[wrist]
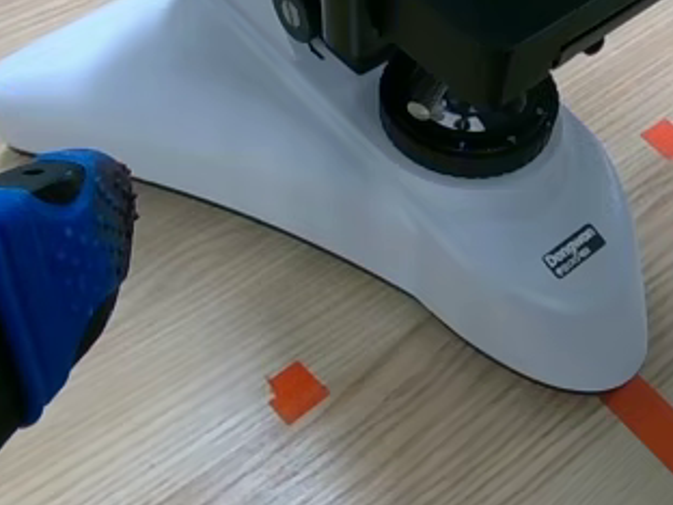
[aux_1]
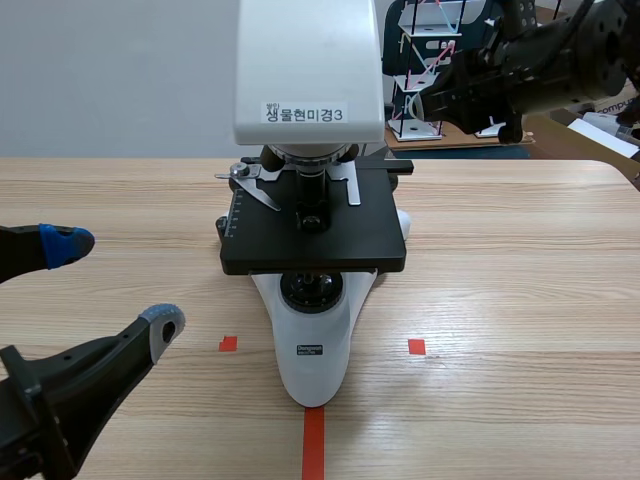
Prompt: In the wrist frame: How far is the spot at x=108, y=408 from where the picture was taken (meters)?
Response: 0.334

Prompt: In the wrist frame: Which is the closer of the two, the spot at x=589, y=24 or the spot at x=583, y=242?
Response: spot at x=589, y=24

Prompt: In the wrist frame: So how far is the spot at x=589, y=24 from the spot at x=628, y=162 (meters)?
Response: 0.219

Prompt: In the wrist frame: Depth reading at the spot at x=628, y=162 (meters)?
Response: 0.395

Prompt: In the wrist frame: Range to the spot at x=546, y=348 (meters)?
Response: 0.310

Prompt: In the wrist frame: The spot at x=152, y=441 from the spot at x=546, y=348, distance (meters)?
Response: 0.150

